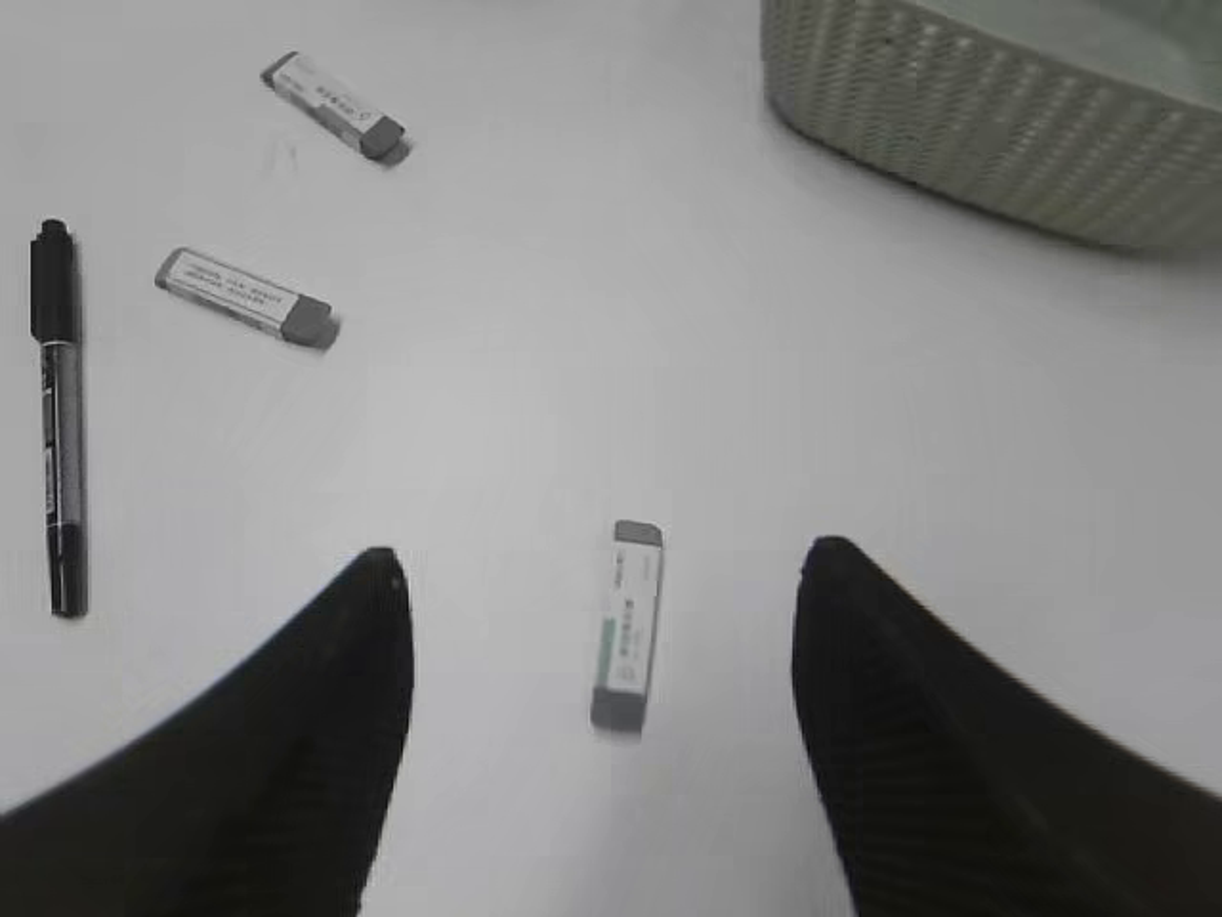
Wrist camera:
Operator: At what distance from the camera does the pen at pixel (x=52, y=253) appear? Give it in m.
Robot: Approximately 0.31 meters.
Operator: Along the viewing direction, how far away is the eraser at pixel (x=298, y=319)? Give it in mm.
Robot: Roughly 313 millimeters.
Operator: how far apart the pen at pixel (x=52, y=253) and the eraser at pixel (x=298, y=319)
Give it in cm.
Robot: Close to 8 centimeters.
